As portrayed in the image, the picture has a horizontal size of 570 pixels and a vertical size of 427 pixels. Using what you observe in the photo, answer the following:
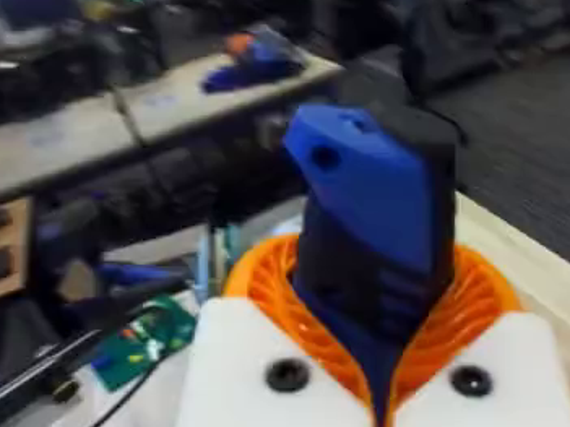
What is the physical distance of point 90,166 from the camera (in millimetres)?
2343

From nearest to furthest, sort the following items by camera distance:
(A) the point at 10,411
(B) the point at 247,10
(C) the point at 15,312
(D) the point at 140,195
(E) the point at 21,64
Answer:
(A) the point at 10,411 → (C) the point at 15,312 → (D) the point at 140,195 → (E) the point at 21,64 → (B) the point at 247,10

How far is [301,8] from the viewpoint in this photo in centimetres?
603.2

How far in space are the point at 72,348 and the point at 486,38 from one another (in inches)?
188.68

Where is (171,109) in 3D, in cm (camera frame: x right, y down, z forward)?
(-47.7, -44.7, 265.7)

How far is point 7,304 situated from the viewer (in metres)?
1.459

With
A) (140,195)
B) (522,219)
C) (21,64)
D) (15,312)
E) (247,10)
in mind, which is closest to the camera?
(15,312)

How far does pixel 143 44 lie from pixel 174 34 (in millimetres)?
2623

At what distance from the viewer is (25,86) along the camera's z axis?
3704 millimetres

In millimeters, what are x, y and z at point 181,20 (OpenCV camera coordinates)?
(-1025, -1955, 6249)

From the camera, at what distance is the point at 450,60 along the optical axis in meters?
4.461

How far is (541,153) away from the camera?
3.032m

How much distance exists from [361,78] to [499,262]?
400.6 cm

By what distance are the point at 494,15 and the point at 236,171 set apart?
2763 millimetres

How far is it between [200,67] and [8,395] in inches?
114.01

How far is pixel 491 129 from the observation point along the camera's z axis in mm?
3464

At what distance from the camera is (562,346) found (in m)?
0.683

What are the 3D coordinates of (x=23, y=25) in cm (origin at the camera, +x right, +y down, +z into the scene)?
(-195.2, -142.8, 485.6)

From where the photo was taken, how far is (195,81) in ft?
9.705

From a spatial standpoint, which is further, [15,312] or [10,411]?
[15,312]

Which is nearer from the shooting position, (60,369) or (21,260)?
(60,369)

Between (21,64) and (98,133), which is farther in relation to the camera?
(21,64)

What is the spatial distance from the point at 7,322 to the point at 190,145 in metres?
2.063
